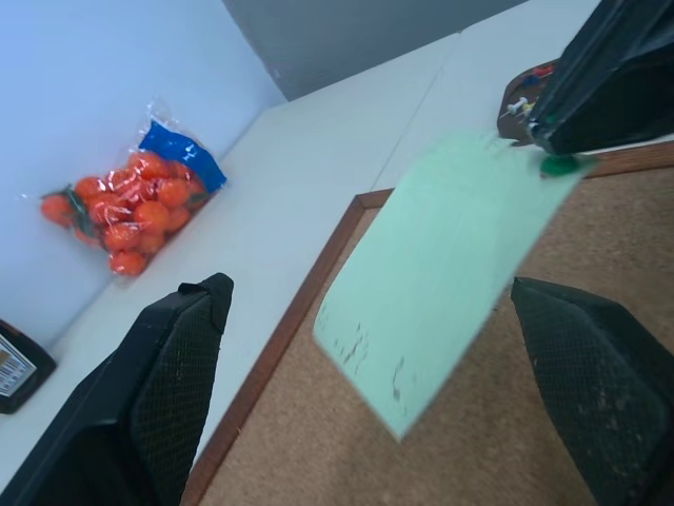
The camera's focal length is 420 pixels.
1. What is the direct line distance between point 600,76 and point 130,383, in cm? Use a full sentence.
The actual distance between point 600,76 and point 130,383 is close to 8.8 cm.
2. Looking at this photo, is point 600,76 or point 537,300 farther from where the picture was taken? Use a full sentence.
Checking point 600,76 against point 537,300, the farther from the camera turns out to be point 537,300.
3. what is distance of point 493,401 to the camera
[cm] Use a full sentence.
Judging by eye, point 493,401 is 15.9 cm from the camera.
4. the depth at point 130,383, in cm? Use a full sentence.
In camera coordinates, point 130,383 has a depth of 6.1 cm.
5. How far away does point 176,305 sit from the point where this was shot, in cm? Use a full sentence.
Judging by eye, point 176,305 is 7.9 cm from the camera.
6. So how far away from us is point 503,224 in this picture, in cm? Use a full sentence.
The distance from the camera to point 503,224 is 8.8 cm.
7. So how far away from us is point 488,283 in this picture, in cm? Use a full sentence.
The depth of point 488,283 is 8.5 cm.
